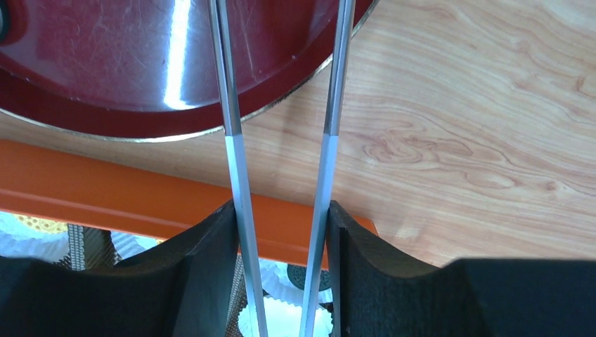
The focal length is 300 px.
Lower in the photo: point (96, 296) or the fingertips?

Point (96, 296).

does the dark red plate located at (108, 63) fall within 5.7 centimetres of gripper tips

No.

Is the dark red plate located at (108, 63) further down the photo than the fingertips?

No.

